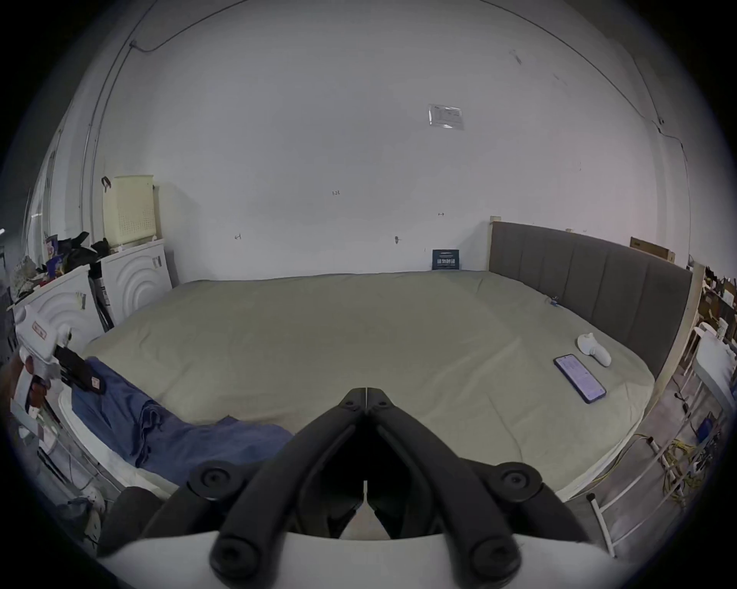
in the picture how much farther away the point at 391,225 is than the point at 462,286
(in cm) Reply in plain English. The front-to-back separation from the point at 462,286 back to the point at 391,225 is 27.5 cm.
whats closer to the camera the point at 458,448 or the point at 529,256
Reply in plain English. Between the point at 458,448 and the point at 529,256, the one closer to the camera is the point at 458,448.
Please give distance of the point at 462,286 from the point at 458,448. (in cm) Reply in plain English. Between the point at 462,286 and the point at 458,448, the distance is 77.5 cm.
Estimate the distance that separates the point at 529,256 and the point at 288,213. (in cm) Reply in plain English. The point at 529,256 and the point at 288,213 sit about 128.0 cm from each other.
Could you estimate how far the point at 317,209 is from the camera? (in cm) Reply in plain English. As far as I can tell, the point at 317,209 is 115.4 cm from the camera.
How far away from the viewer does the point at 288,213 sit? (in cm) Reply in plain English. Relative to the camera, the point at 288,213 sits at a depth of 115.1 cm.
